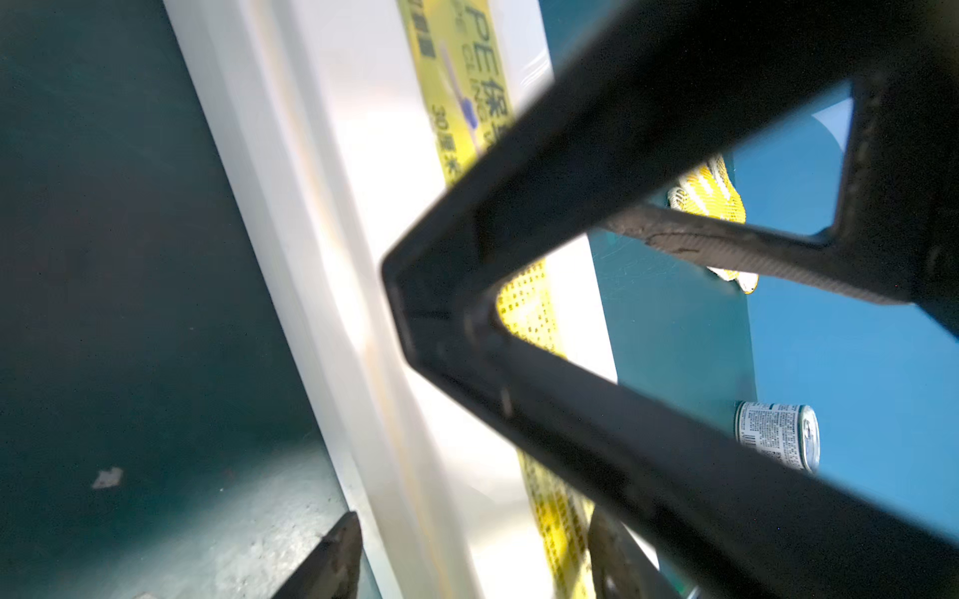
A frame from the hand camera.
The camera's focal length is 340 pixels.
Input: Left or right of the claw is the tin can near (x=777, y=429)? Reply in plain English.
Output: To center on the tin can near (x=777, y=429), the arm must translate right.
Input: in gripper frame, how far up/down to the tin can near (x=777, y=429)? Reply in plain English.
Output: The TCP, moving up or down in the gripper frame to center on the tin can near (x=777, y=429), needs to go 18.9cm down.
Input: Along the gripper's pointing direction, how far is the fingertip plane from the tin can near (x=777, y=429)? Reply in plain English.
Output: For the fingertips to be even with the tin can near (x=777, y=429), the arm must advance 22.0cm.
